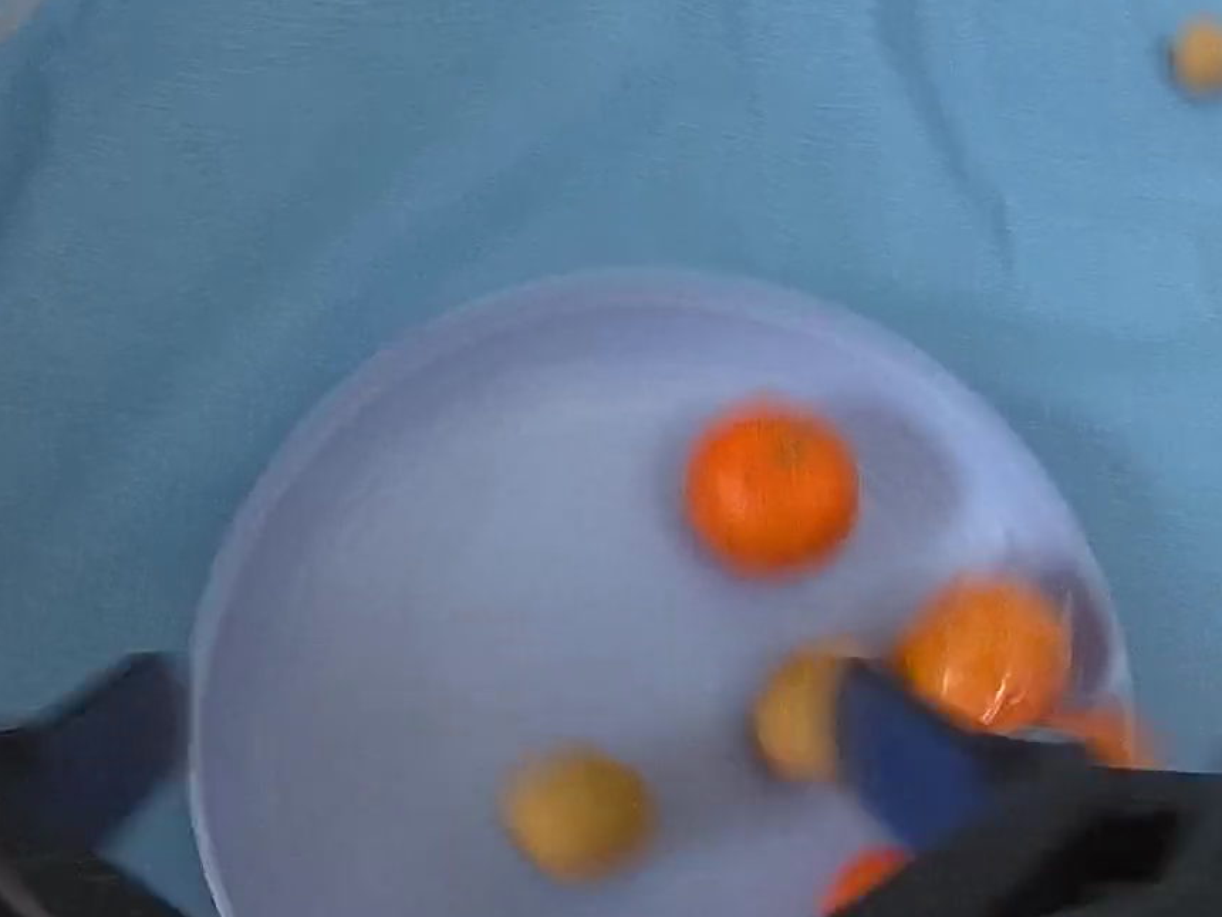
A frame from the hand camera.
Input: If the fingers spread to 4 cm, is the yellow-brown round fruit @ <576, 806> too wide for them?
Output: No.
Input: The yellow-brown round fruit @ <576, 806> is where the blue cloth @ <409, 56> needs to go. Does it have to move closer to the camera or farther from the camera?
Output: Closer.
Input: Toward the blue cloth @ <409, 56>, does the yellow-brown round fruit @ <576, 806> need to move up or down in the image?
Output: Up.
Input: To place the blue cloth @ <409, 56> at the horizontal centre of the image, should we move it left or right?
Output: Right.
